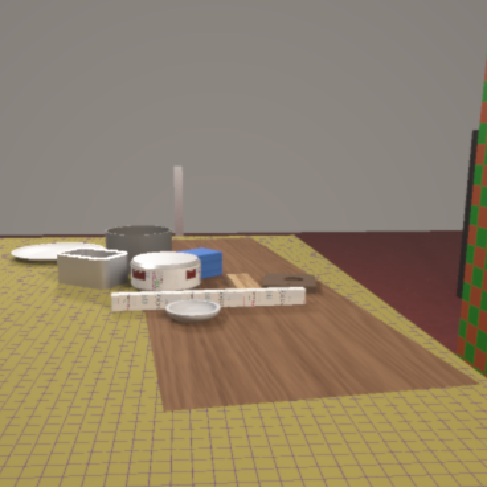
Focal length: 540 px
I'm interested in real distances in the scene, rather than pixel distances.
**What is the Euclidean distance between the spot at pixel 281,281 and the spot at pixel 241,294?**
About 93 millimeters.

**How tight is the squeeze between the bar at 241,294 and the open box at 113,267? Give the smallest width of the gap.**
About 84 millimeters.

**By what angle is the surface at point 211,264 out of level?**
About 90 degrees.

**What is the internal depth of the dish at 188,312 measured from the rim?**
About 8 millimeters.

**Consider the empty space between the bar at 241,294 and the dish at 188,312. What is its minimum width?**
About 6 millimeters.

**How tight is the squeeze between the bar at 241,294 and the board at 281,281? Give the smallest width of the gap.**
About 36 millimeters.

